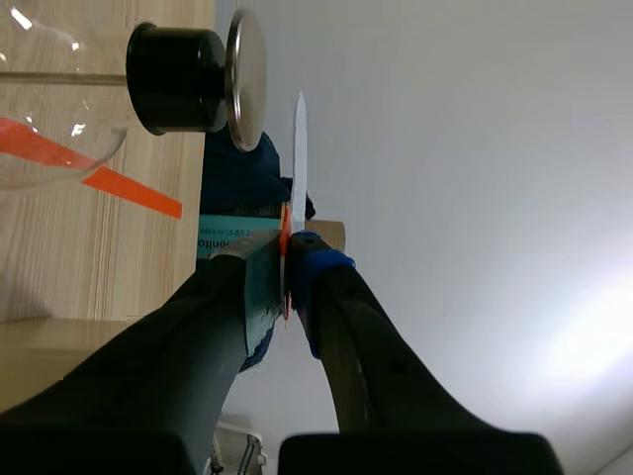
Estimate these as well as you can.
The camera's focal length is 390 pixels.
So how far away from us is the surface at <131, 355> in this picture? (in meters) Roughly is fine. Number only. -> 0.06
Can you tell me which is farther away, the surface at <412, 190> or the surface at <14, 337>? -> surface at <412, 190>
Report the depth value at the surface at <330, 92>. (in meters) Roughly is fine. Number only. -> 0.96
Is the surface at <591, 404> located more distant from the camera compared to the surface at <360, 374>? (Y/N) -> Y
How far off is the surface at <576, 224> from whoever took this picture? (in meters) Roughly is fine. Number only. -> 1.11
